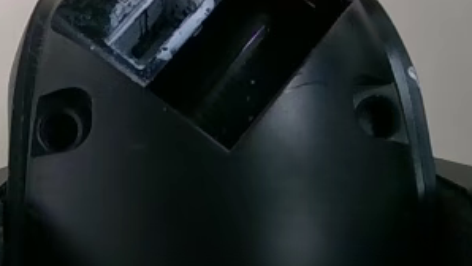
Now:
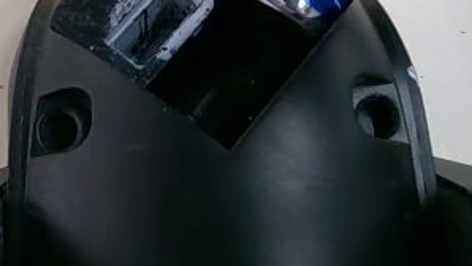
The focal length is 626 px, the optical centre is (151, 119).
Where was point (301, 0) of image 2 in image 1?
moved
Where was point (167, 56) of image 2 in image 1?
moved
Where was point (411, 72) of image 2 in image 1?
on the gripper
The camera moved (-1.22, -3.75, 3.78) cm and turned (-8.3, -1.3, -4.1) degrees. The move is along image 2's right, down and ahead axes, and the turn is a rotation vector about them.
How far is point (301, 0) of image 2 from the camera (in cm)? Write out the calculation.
Same point in image 1: it moved, so can't triangulate
Estimated depth: about 8.3 cm
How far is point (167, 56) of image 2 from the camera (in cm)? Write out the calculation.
Same point in image 1: it moved, so can't triangulate
Estimated depth: about 8.2 cm
